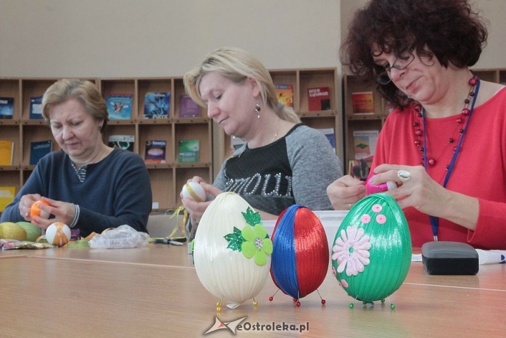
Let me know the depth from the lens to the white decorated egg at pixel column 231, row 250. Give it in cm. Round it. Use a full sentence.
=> From where the picture was taken, the white decorated egg at pixel column 231, row 250 is about 96 centimetres away.
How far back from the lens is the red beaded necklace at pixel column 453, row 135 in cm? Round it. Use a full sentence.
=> The red beaded necklace at pixel column 453, row 135 appears at a camera distance of 166 centimetres.
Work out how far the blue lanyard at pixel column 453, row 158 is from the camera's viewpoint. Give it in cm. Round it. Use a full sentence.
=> Judging by eye, the blue lanyard at pixel column 453, row 158 is 162 centimetres from the camera.
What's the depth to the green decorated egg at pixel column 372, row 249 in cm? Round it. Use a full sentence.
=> Looking through the camera, the green decorated egg at pixel column 372, row 249 is about 97 centimetres away.
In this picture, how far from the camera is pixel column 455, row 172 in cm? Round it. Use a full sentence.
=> Pixel column 455, row 172 appears at a camera distance of 161 centimetres.
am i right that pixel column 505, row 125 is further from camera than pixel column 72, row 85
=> nope
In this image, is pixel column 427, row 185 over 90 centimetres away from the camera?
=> yep
